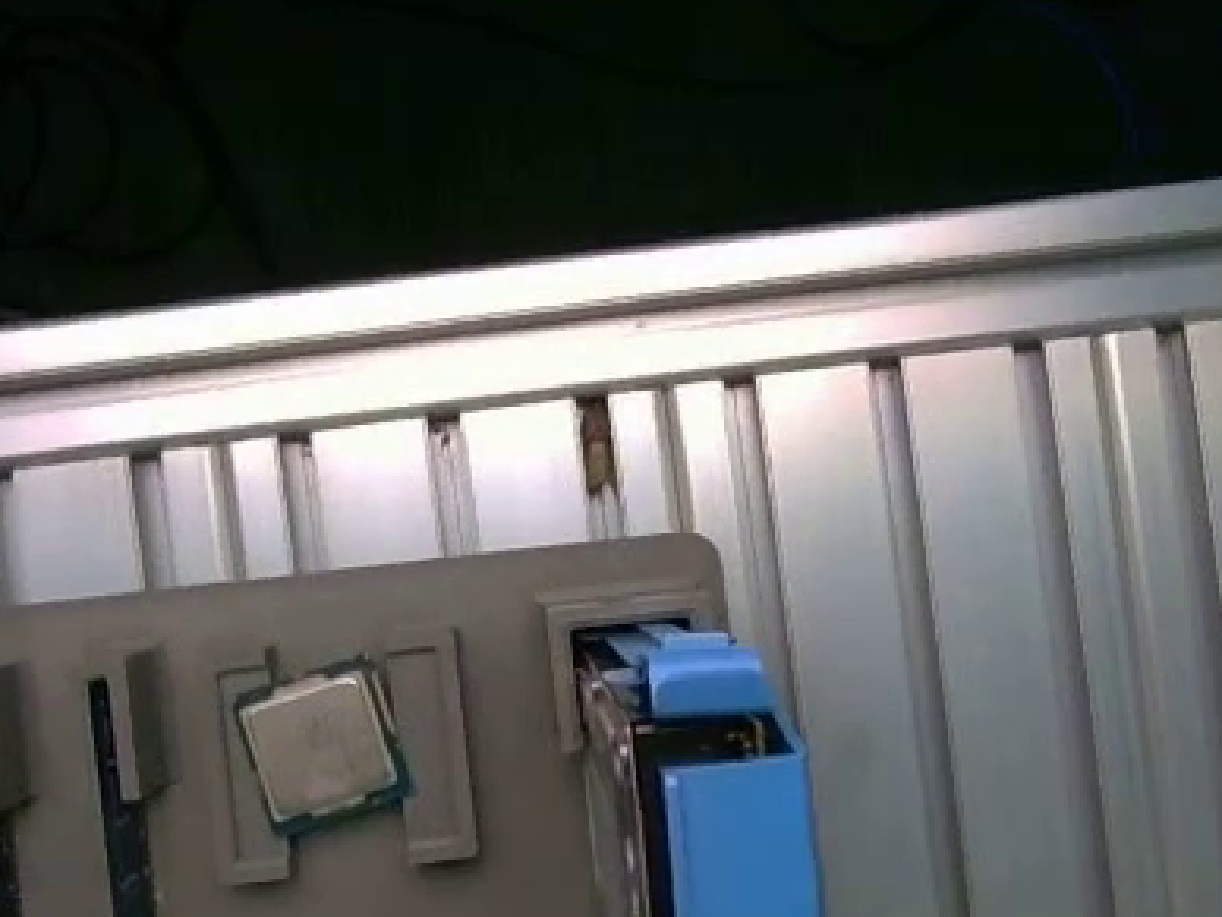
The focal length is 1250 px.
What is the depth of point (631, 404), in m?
0.335
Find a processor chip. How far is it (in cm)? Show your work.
Pixel: (316, 729)
Edges: (299, 678), (345, 815)
Span in the image = sqrt((345 - 299)^2 + (815 - 678)^2) = 145 px
True span: about 3.6 cm
Distance from the camera = focal length * true span / span in the image = 1250 * 3.6 / 145 = 31.0 cm
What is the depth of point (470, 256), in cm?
116.1
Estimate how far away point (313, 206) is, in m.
1.157
